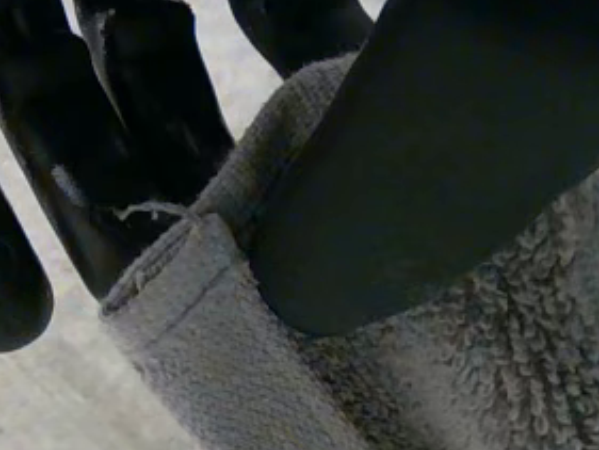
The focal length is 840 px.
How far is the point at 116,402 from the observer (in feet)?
2.54

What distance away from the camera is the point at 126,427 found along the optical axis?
767 mm

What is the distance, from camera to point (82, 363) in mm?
783

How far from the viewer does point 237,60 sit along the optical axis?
99.8 centimetres

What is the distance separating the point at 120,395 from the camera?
0.78m
